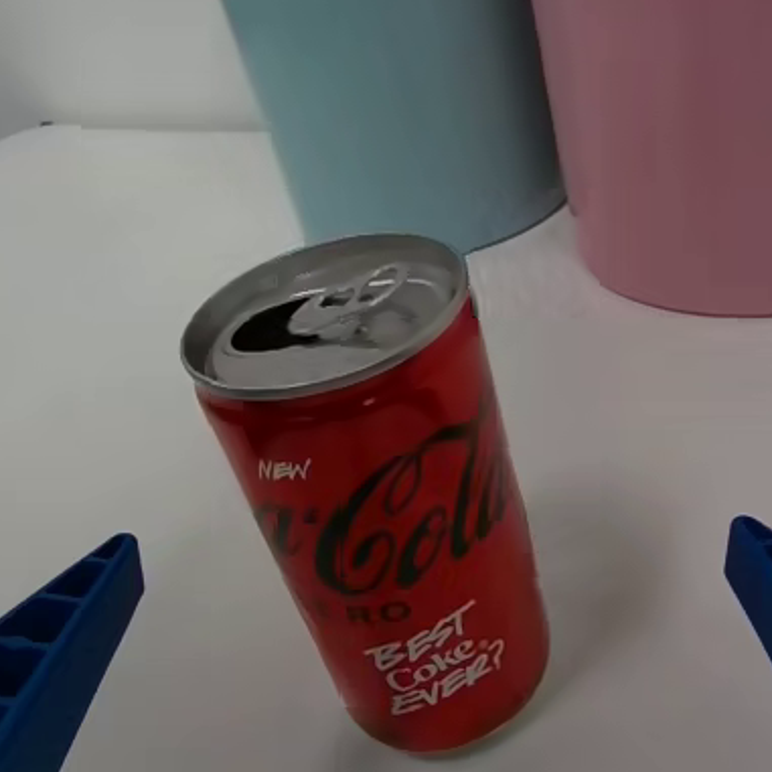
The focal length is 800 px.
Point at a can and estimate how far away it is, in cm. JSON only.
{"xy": [373, 487], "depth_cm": 13.0}
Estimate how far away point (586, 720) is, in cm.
17.4
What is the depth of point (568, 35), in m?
0.276
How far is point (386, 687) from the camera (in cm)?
15.8
